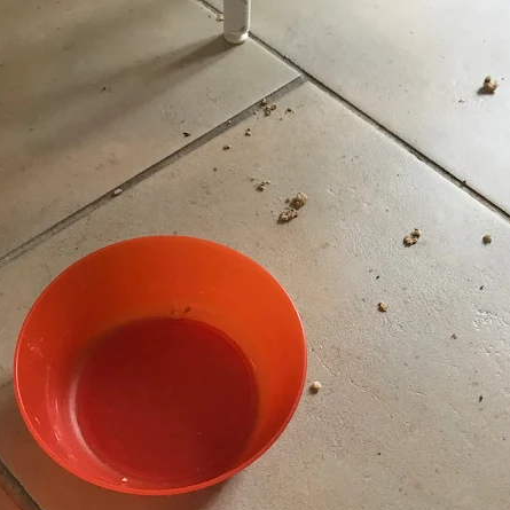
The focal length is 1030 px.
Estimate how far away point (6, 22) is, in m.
0.685
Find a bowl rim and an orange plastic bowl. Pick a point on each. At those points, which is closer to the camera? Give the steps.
Bowl rim: pixel (166, 489), depth ≈ 45.7 cm
Orange plastic bowl: pixel (161, 365), depth ≈ 54.0 cm
Compare the depths: 45.7 < 54.0
Answer: bowl rim
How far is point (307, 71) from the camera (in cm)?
68.4
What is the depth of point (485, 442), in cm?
53.5
